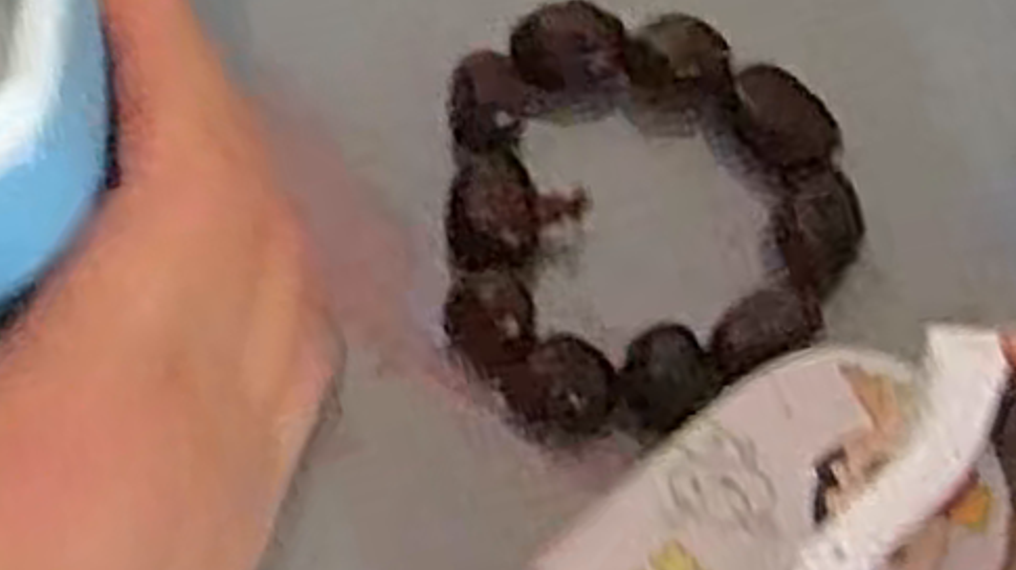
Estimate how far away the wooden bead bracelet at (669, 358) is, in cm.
31.5
